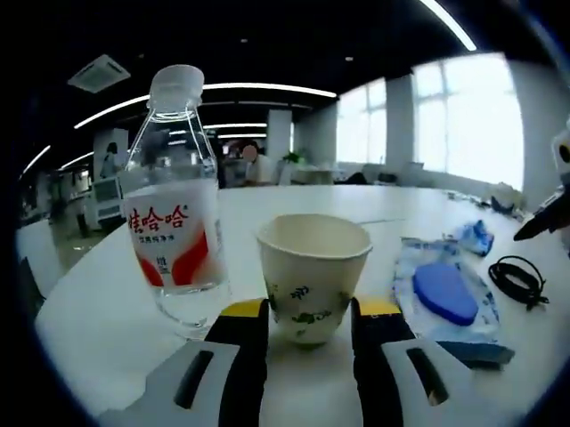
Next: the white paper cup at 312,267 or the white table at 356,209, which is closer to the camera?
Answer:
white paper cup
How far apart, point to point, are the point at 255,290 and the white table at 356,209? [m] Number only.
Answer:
0.391
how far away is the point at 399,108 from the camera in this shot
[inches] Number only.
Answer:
97.1
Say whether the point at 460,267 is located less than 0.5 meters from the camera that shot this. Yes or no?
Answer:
yes
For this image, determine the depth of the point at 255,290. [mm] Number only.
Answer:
174
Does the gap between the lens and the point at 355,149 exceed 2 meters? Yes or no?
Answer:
yes
